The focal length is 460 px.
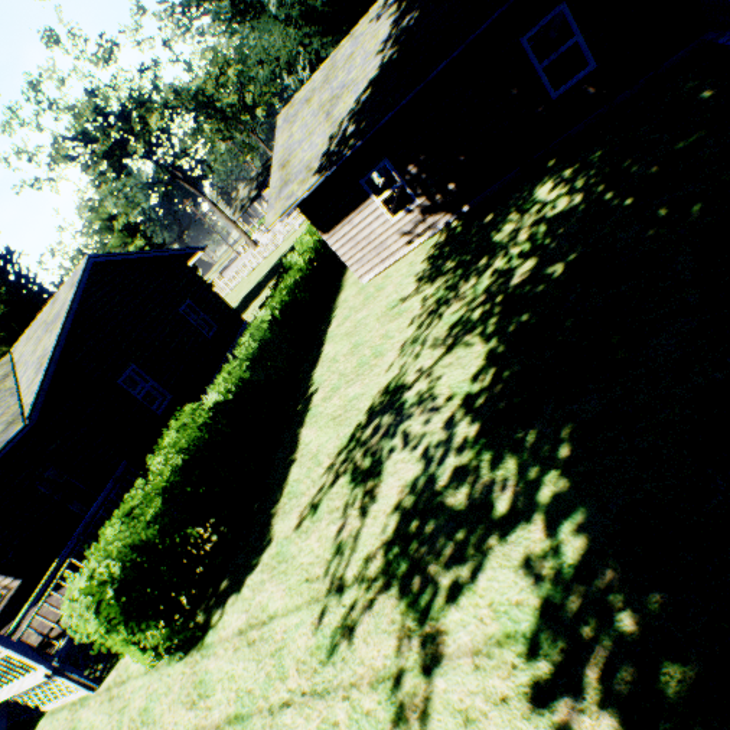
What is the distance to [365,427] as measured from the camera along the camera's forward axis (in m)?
9.03

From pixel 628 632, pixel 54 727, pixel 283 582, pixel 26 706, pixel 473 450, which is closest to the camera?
pixel 628 632

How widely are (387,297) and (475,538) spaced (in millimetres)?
9022

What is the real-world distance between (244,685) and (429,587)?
3.17m

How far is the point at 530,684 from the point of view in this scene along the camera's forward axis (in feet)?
13.0

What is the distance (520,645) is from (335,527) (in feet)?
12.0

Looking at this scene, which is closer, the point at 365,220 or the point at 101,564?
the point at 101,564

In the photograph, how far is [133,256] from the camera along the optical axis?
16.3 meters

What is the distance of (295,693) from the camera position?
5484 mm

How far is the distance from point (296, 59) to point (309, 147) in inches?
1642

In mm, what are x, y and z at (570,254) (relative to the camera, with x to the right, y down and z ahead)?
(3608, -1921, 8601)

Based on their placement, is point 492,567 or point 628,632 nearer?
point 628,632

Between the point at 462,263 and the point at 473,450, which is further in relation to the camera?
the point at 462,263

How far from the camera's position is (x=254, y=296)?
33.0 metres

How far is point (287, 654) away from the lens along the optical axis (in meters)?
6.03

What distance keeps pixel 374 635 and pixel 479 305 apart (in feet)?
21.1

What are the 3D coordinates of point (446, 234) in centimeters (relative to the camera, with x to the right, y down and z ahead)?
(234, -377, 1395)

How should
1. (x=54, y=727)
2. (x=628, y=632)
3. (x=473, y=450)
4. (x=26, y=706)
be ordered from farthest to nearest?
(x=26, y=706)
(x=54, y=727)
(x=473, y=450)
(x=628, y=632)

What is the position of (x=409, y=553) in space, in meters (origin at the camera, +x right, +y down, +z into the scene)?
(0.57, 2.47, 5.95)

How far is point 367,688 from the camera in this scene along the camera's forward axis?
193 inches

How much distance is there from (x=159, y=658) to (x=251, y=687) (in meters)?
2.42

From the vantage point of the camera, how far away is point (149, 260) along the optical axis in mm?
17658

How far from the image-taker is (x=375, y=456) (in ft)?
26.5
